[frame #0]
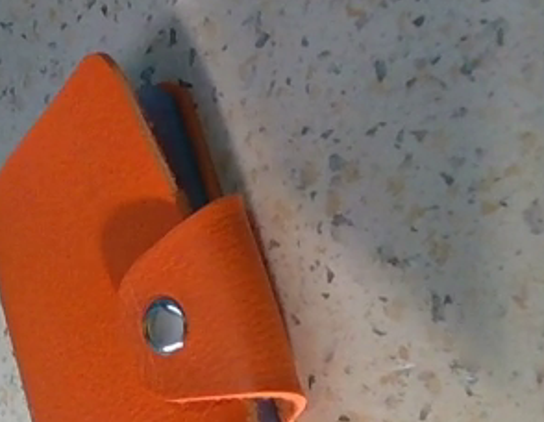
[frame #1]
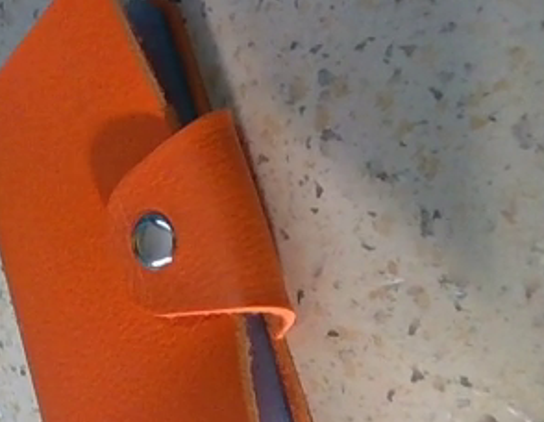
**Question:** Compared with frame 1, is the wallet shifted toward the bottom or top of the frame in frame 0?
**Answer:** Bottom

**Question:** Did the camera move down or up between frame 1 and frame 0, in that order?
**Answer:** Up

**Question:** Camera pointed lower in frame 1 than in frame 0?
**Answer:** Yes

